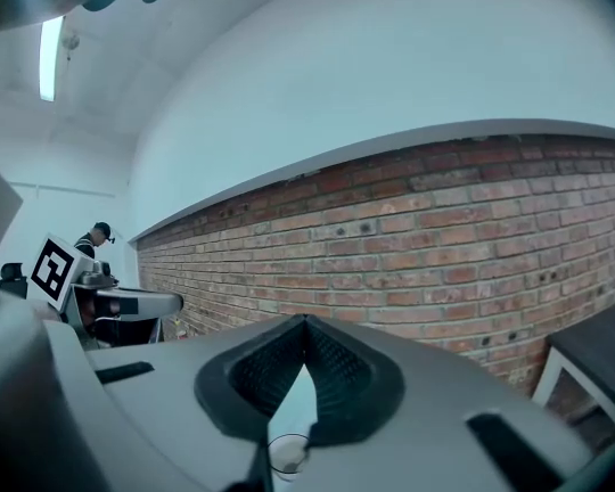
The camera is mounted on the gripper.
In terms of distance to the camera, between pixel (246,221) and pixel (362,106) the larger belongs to pixel (246,221).
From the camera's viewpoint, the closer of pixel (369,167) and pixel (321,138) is pixel (321,138).
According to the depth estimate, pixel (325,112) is 435 mm from the camera.
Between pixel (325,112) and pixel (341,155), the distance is 147 mm.
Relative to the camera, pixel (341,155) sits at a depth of 471 mm.
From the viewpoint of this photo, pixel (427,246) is 455 mm away.
